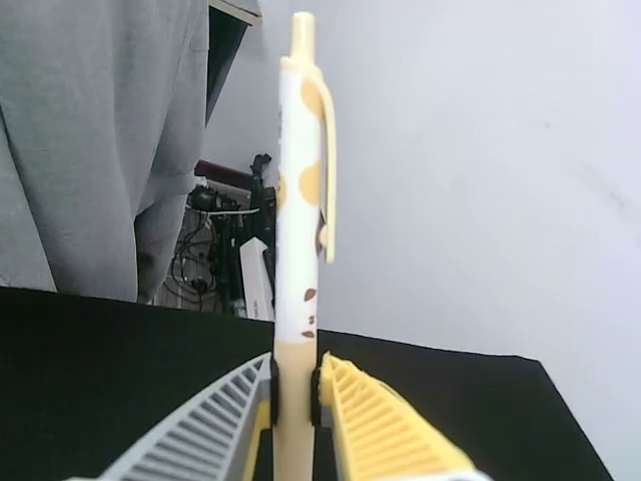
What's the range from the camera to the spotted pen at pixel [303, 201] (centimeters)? The spotted pen at pixel [303, 201] appears at a camera distance of 11.3 centimeters.
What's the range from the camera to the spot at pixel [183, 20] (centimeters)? The spot at pixel [183, 20] appears at a camera distance of 39.8 centimeters.
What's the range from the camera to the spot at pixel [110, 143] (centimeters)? The spot at pixel [110, 143] appears at a camera distance of 34.4 centimeters.
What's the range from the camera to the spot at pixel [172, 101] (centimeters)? The spot at pixel [172, 101] appears at a camera distance of 49.7 centimeters.
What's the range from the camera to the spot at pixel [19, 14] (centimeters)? The spot at pixel [19, 14] appears at a camera distance of 24.1 centimeters.
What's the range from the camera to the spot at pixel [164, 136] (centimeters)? The spot at pixel [164, 136] appears at a camera distance of 52.0 centimeters.
